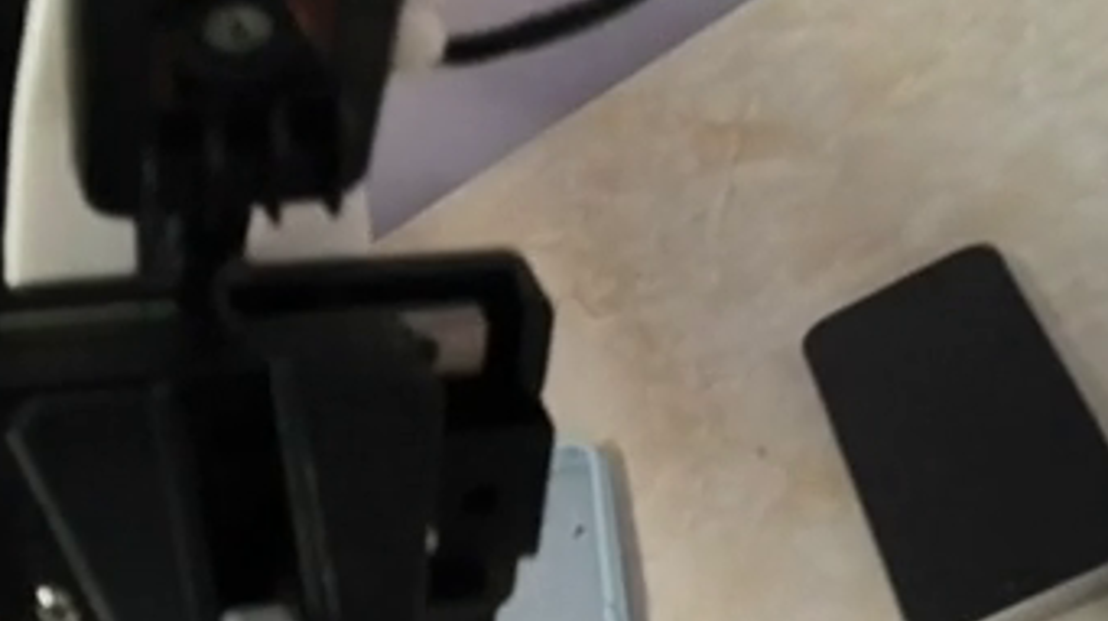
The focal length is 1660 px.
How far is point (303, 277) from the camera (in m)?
0.224
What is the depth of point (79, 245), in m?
0.219
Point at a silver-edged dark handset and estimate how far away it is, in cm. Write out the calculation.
Pixel: (973, 443)
Endpoints: (860, 503), (1080, 393)
Apparent size = √((1080 - 860)² + (503 - 393)²) = 246 px
Real size ≈ 6.9 cm
Depth = focal length × real size / apparent size = 1660 × 6.9 / 246 = 46.6 cm
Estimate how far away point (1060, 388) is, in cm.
44.3
